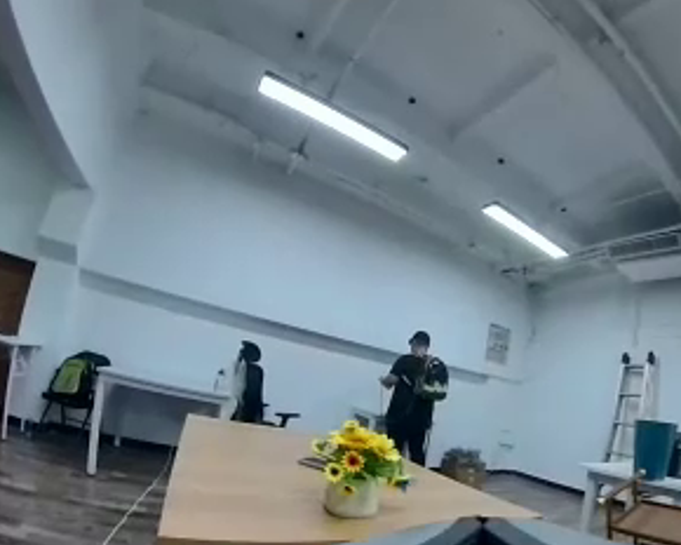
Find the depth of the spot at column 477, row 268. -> 4.73 meters
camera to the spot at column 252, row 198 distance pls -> 3.91 meters
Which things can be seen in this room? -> Tables, yellow flowers in a pot, a person, an office chair, a ladder, a backpack, ceiling lights
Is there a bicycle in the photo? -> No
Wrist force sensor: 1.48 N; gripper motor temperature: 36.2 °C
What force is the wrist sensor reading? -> The wrist force sensor reads 1.48 N.
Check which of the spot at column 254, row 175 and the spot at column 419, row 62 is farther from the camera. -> the spot at column 254, row 175
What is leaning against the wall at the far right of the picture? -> A ladder
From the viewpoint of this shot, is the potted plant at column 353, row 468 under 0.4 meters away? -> no
